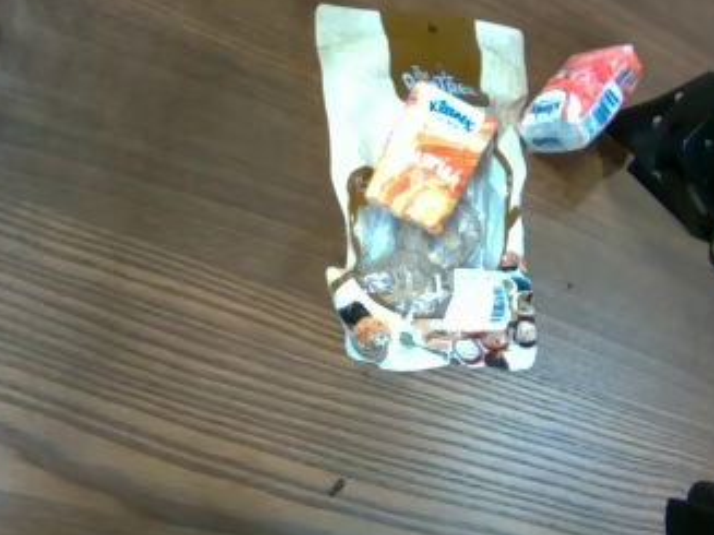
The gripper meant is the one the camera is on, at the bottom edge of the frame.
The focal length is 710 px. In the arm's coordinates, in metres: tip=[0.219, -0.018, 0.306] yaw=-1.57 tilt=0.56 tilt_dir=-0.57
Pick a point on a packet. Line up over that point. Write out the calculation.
Packet: pixel (433, 284)
Where the gripper would land: (139, 333)
Gap right in the picture ~ 0.172 m
Gap up in the picture ~ 0.029 m
Picture right, in the arm's axes = (cos(yaw), sin(yaw)) = (cos(-1.57), sin(-1.57)) = (0.001, -1.000)
Picture up, in the arm's axes = (-sin(yaw), cos(yaw)) = (1.000, 0.001)
Move = gap right * picture right + gap up * picture up = 0.172 * (0.001, -1.000) + 0.029 * (1.000, 0.001) = (0.029, -0.172) m
New position = tip + move = (0.219, -0.018) + (0.029, -0.172) = (0.248, -0.190) m
Distance to move = sqrt(0.029**2 + (-0.172)**2) = 0.174 m
Lined up to begin with (within 0.02 m)? 0.174 >= 0.02, so no
